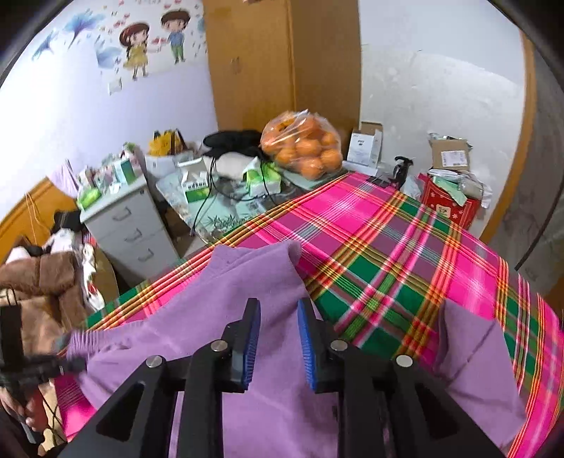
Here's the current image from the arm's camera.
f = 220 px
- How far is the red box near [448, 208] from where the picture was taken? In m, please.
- The distance between the lens and the red box near [448, 208] is 0.730 m.
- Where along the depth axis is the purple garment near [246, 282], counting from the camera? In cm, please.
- The camera is separated from the purple garment near [246, 282] by 22.9 cm.
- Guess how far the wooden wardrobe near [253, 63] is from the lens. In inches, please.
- From where the picture was taken, the wooden wardrobe near [253, 63] is about 30.5 in away.
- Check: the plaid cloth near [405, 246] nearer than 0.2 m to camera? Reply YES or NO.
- NO
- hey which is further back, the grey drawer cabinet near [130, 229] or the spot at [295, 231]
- Between the grey drawer cabinet near [130, 229] and the spot at [295, 231], the more distant from the lens is the grey drawer cabinet near [130, 229].
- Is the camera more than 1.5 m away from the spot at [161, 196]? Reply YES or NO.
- NO
